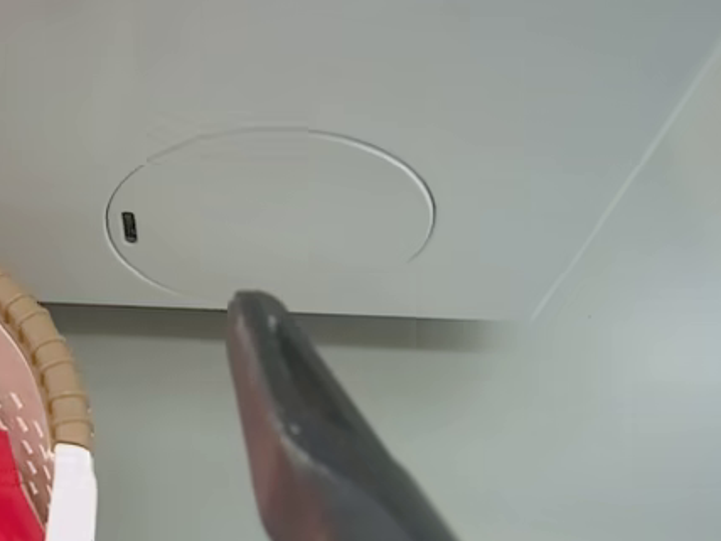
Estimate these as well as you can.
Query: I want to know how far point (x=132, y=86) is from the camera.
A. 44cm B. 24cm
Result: B
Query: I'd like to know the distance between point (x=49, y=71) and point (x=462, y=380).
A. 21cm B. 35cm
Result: A
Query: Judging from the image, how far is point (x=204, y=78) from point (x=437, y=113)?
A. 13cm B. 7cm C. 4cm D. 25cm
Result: B
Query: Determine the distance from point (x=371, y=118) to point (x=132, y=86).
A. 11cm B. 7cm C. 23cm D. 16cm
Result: B
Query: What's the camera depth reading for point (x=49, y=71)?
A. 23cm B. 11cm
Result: A
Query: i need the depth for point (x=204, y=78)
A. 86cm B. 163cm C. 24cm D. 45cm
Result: C
